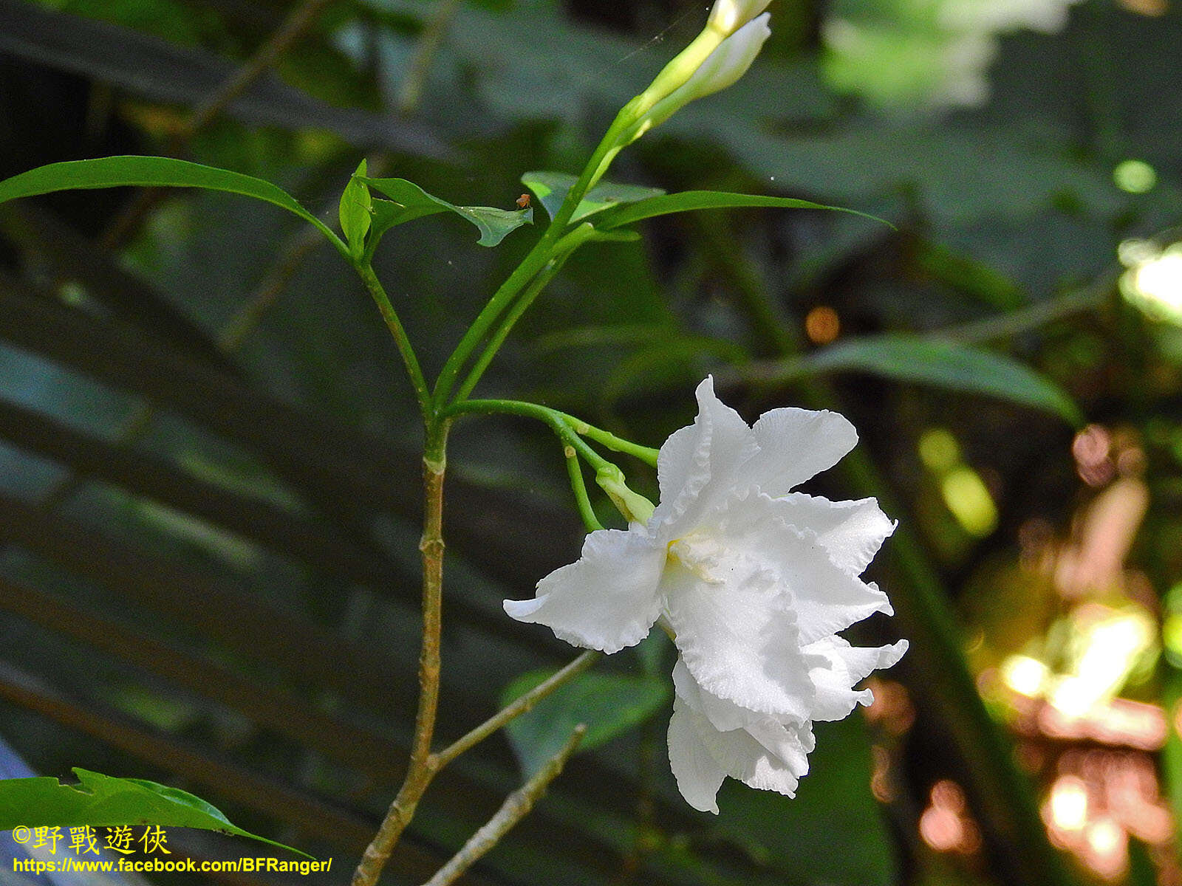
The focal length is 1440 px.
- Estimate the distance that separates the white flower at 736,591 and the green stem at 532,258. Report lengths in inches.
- 1.6 inches
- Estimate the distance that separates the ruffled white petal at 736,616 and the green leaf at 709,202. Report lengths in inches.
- 1.7 inches
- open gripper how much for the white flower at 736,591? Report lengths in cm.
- 4.5 centimetres
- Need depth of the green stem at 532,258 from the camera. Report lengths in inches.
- 6.0 inches
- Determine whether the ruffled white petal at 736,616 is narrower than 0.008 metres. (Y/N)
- N
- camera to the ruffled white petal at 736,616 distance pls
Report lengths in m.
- 0.150 metres
